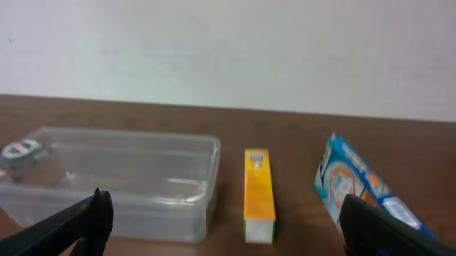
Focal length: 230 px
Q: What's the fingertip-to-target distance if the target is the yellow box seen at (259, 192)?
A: 9.7 in
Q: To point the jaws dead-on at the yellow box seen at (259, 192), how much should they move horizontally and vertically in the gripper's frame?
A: right by 1.8 in, down by 5.9 in
